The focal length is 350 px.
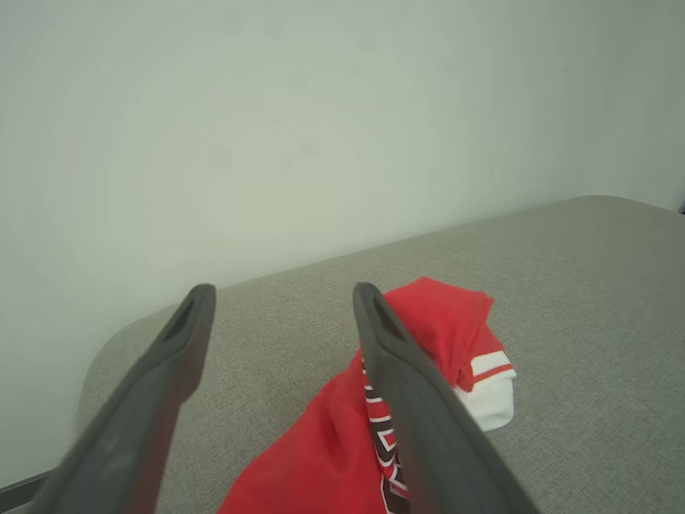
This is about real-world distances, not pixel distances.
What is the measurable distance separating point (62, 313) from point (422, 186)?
514 mm

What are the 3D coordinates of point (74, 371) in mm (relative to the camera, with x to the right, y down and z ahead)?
(-342, 146, 394)

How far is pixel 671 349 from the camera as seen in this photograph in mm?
353

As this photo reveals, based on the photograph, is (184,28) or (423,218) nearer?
(184,28)

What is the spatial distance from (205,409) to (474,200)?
1.847 ft

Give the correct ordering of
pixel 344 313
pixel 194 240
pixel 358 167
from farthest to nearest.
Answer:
pixel 358 167 → pixel 194 240 → pixel 344 313

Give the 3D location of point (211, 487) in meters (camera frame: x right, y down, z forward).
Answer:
(-0.077, 0.136, 0.187)

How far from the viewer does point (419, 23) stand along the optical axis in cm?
42.7

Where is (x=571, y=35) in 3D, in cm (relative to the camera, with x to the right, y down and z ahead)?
(33.9, -32.8, 56.6)

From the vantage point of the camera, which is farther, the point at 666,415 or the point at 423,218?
the point at 423,218

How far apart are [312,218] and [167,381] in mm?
413

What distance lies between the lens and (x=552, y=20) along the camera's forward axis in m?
0.529

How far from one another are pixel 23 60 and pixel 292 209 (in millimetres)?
296

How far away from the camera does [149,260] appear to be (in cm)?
38.5

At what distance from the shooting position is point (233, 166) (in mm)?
389

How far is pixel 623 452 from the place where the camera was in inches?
9.55

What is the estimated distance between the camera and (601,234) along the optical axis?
583 mm

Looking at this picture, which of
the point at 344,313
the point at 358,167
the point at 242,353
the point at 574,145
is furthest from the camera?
the point at 574,145

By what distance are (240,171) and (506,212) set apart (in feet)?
1.748

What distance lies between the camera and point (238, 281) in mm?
464

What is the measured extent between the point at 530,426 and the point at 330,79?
0.380 meters

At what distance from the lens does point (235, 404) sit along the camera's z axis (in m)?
0.232

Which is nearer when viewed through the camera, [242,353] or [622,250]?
[242,353]
